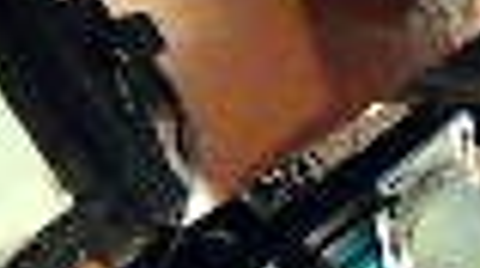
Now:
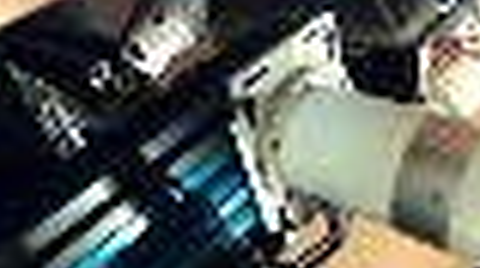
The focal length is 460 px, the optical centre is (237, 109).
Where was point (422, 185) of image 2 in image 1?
out of view
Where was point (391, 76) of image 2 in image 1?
out of view
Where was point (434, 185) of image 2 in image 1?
out of view
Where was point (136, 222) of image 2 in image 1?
out of view
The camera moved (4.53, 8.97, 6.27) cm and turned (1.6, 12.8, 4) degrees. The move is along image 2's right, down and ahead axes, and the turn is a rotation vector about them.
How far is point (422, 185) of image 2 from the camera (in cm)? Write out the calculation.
In image 1: out of view, so can't triangulate
Depth ≈ 28.6 cm
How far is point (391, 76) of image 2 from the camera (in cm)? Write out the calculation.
In image 1: out of view, so can't triangulate
Depth ≈ 90.7 cm
